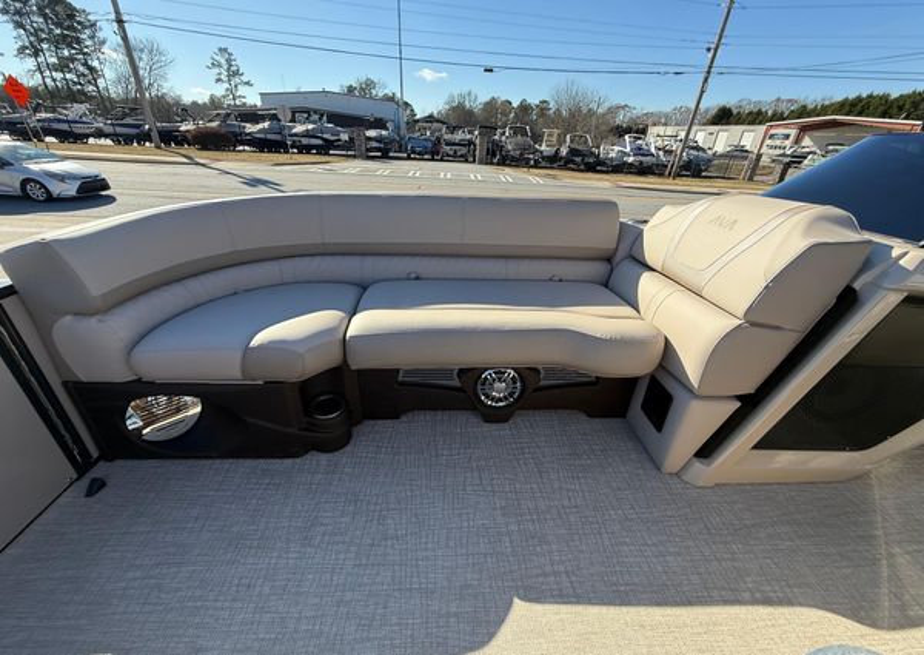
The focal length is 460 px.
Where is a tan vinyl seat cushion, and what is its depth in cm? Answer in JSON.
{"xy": [501, 327], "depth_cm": 123.2}
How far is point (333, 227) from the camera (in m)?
1.572
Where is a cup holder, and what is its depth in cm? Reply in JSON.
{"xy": [327, 423], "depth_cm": 125.7}
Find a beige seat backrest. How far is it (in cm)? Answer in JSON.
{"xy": [736, 284], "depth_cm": 111.1}
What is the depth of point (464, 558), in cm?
104.8
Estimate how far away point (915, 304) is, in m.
1.009
